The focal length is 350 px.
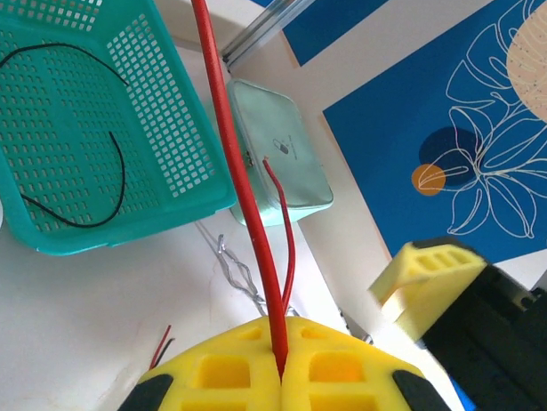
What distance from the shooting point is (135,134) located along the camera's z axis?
1.639 feet

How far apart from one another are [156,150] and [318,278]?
1.347ft

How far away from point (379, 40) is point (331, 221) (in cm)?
38.1

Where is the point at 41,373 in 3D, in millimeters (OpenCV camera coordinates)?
(-210, 152, 316)

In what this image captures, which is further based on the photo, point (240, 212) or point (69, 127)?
point (240, 212)

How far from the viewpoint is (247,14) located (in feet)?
2.434

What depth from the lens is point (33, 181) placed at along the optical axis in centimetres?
37.4

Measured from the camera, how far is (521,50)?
561 millimetres

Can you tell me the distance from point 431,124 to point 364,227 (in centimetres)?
24.4

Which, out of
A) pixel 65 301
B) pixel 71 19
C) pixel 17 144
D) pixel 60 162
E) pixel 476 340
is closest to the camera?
pixel 476 340

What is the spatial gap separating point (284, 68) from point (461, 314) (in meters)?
0.707

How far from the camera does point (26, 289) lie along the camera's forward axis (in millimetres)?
332

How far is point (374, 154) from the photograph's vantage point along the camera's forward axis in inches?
28.11

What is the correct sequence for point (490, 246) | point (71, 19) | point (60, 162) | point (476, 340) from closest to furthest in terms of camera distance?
1. point (476, 340)
2. point (60, 162)
3. point (71, 19)
4. point (490, 246)

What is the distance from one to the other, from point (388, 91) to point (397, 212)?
0.790 feet

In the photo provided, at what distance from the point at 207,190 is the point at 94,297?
0.603 feet

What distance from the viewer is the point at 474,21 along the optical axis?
1.927ft

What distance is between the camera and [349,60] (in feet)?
2.327

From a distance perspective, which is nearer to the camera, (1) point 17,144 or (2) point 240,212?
(1) point 17,144

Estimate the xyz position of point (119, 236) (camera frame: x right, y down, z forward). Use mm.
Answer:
(-137, 27, 312)

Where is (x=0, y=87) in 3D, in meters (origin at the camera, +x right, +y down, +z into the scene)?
(-0.302, -0.130, 0.387)

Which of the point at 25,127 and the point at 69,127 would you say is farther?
the point at 69,127

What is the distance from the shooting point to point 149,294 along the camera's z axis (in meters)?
0.426
